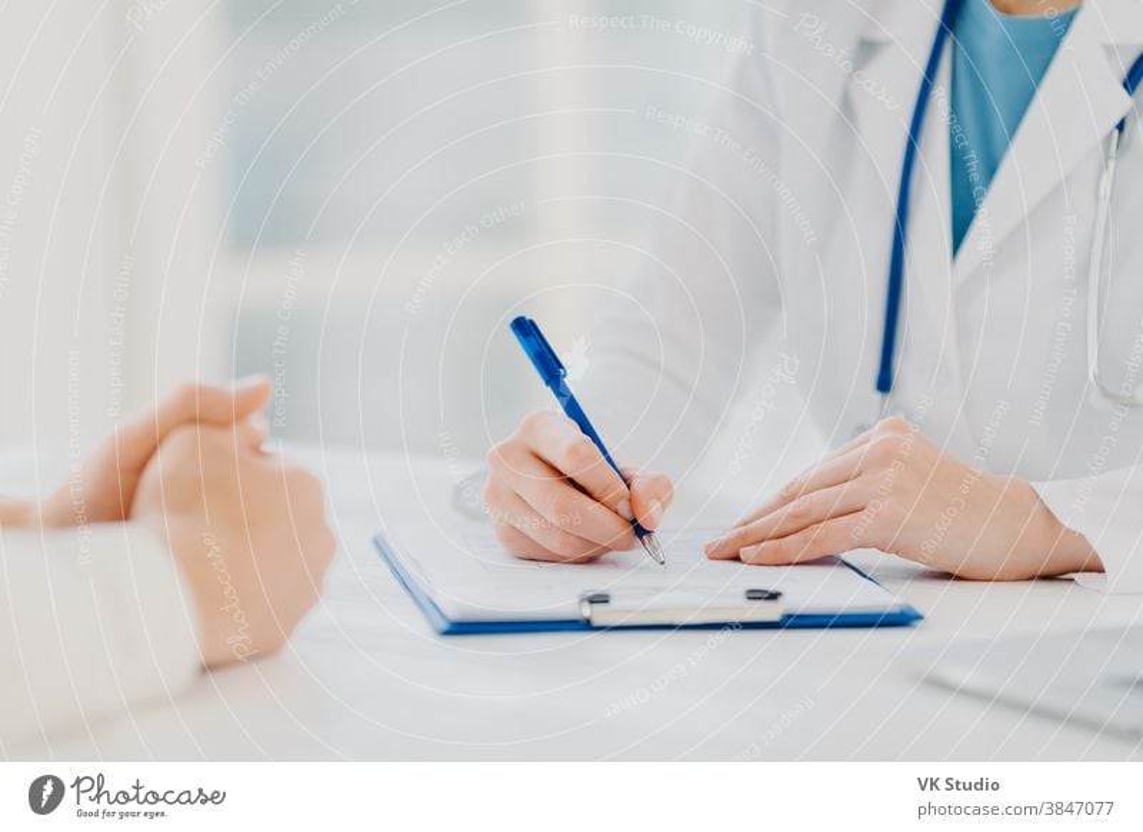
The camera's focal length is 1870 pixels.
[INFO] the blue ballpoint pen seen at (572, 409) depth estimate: 39.5 in.
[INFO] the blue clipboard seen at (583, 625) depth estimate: 33.6 in.
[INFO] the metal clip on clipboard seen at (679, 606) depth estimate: 33.7 in.
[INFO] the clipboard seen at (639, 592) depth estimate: 34.7 in.
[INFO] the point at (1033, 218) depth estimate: 47.3 in.
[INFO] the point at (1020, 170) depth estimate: 47.1 in.
